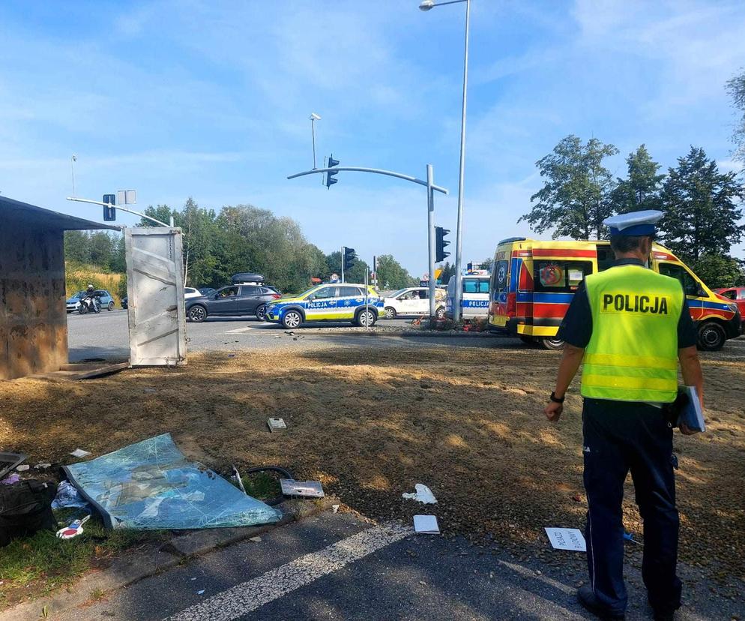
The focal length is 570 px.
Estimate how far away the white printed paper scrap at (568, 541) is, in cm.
356.1
